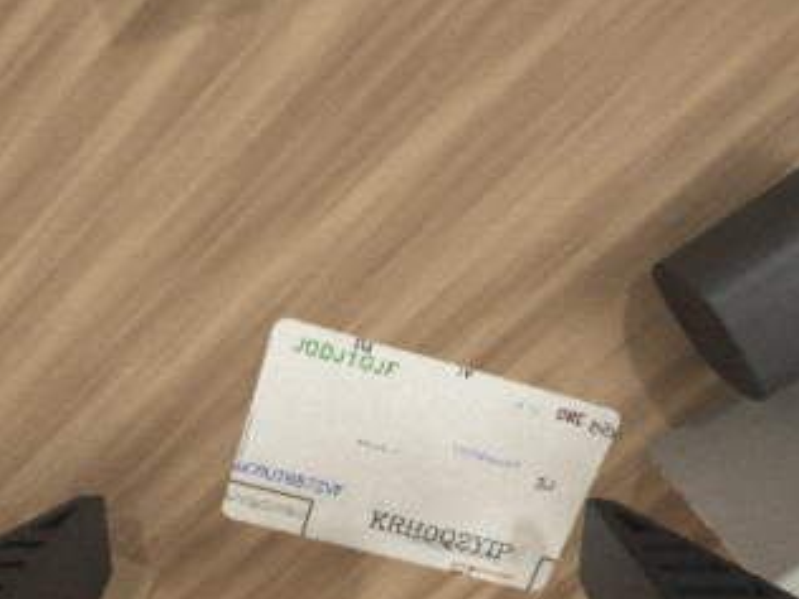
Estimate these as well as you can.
Input: Would the gripper have to move left or right to meet the card at (413, 456)?
Output: Easy: right.
Input: Would the gripper have to move left or right to meet the spot at (795, 317)?
Output: Easy: right.
Input: What distance is the spot at (795, 317) from the camera at? No need to be exact.
Output: Roughly 119 millimetres from the viewpoint.
